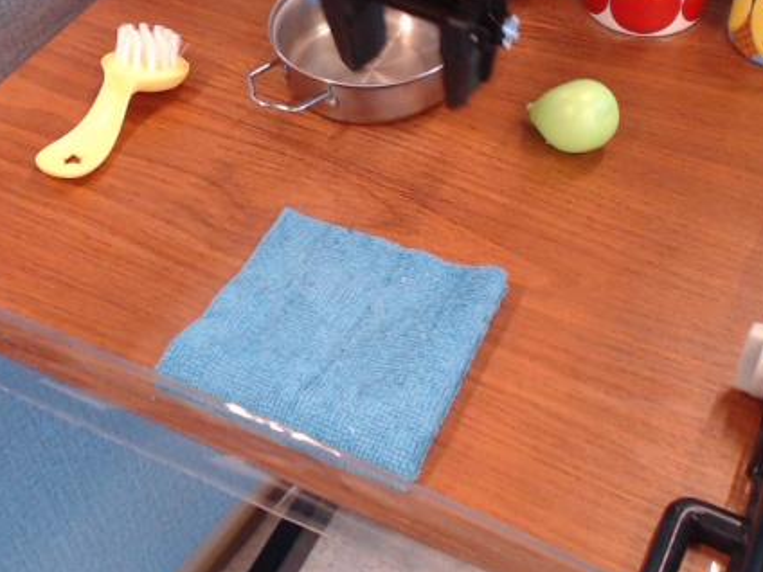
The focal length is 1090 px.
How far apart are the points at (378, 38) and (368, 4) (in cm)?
2.2
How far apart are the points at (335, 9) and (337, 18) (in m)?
0.005
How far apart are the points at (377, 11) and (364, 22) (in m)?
0.009
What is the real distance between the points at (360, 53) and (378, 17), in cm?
1.8
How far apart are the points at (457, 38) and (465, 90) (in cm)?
2.8
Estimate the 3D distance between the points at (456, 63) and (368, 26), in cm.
6.3
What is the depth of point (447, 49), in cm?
44.5
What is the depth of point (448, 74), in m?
0.456
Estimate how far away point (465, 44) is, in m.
0.437
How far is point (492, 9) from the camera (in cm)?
43.3
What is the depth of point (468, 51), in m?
0.439
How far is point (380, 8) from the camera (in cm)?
49.6
